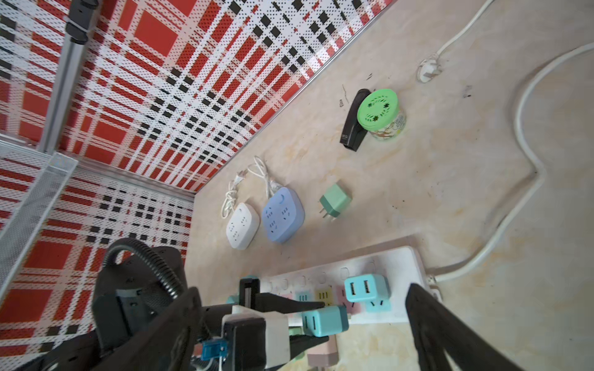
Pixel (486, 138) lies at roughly 27.2 centimeters from the camera.
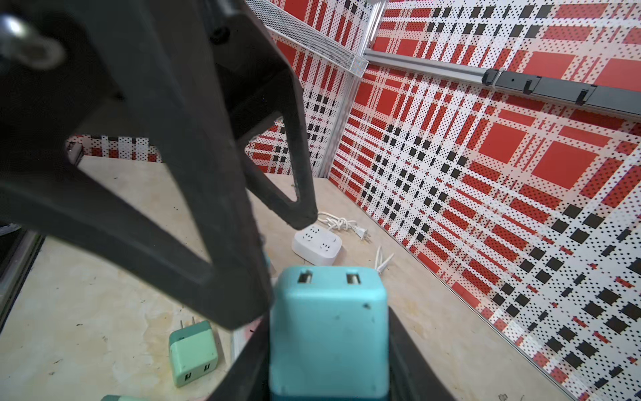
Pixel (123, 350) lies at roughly 24.1 centimeters from the camera.
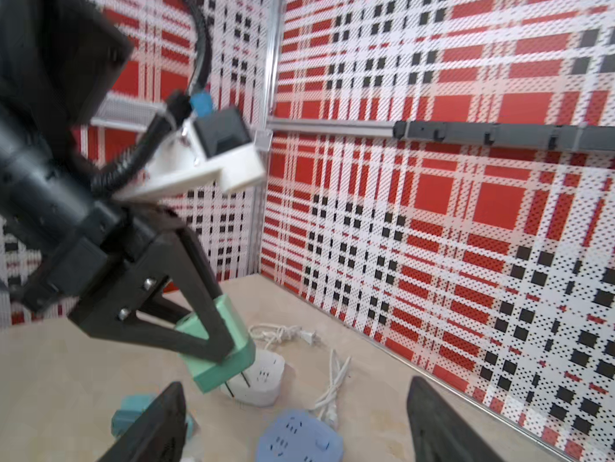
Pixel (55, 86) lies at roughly 14.8 centimeters from the camera.
